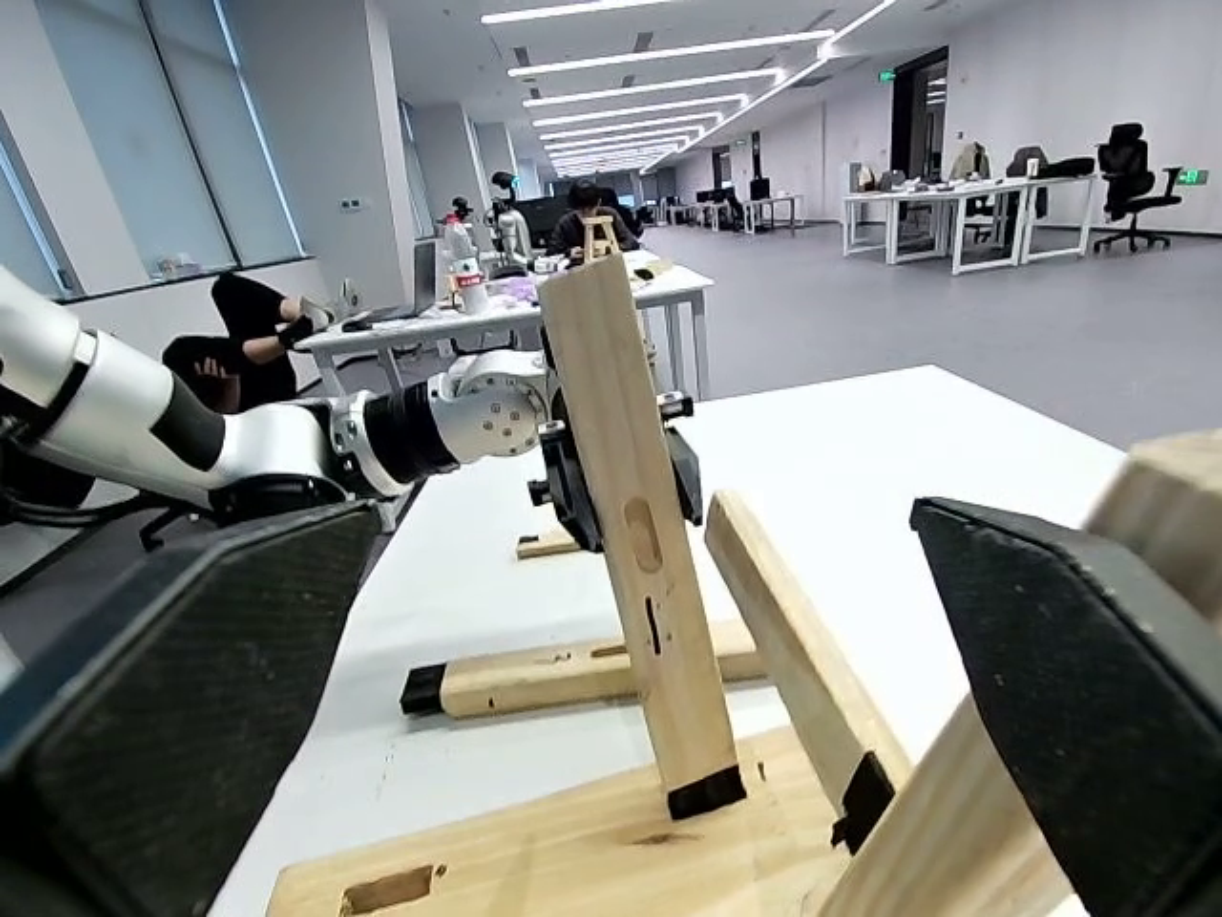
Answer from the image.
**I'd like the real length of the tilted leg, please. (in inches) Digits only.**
9.3

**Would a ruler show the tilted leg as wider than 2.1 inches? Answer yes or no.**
No.

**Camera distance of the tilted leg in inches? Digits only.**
9.4

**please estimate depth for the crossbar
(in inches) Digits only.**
7.3

